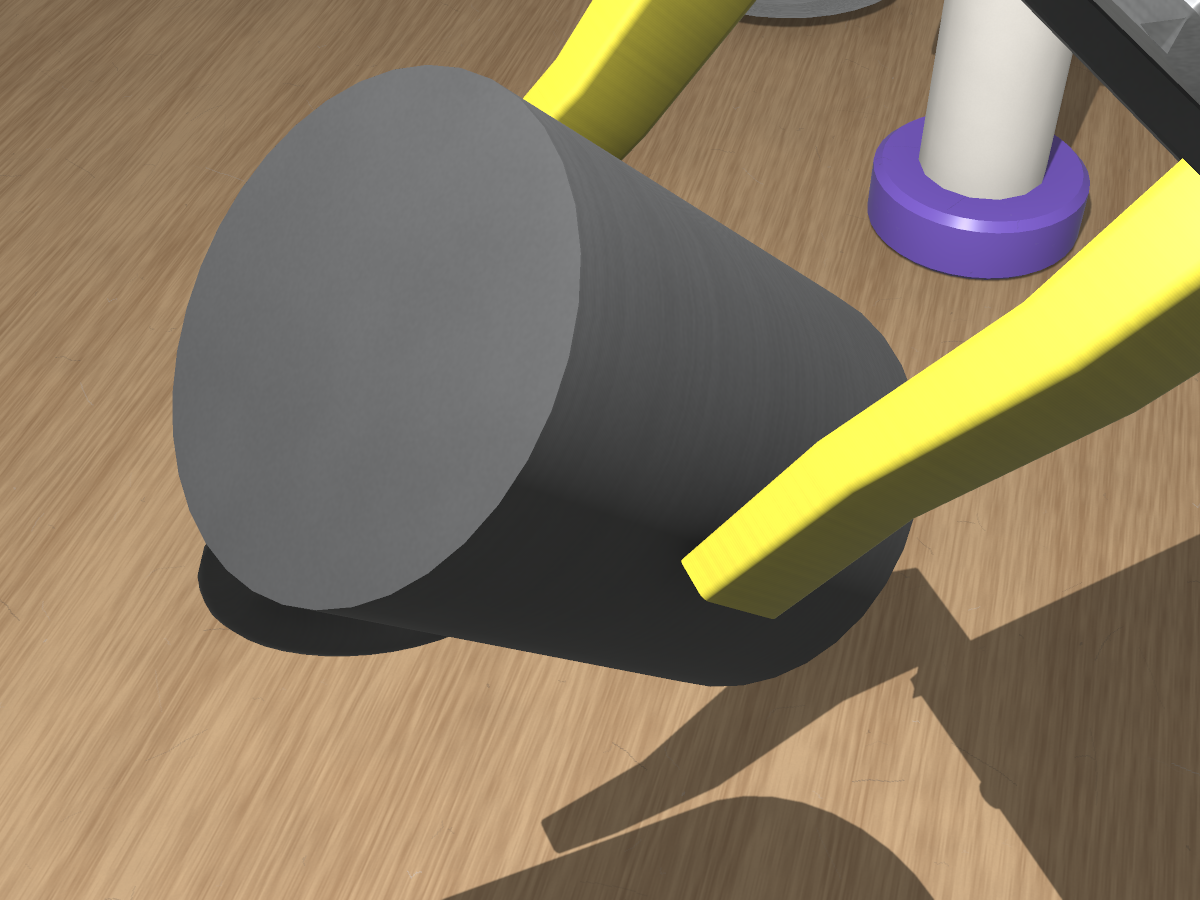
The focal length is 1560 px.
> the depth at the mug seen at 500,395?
The camera is 192 mm from the mug seen at 500,395.
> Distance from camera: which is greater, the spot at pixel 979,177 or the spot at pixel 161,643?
I'd go with the spot at pixel 979,177.
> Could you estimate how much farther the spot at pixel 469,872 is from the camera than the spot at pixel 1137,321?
The spot at pixel 469,872 is 351 mm farther back.
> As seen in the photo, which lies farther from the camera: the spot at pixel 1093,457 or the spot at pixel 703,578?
That would be the spot at pixel 1093,457.
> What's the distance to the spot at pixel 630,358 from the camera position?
The camera is 196 mm from the spot at pixel 630,358.
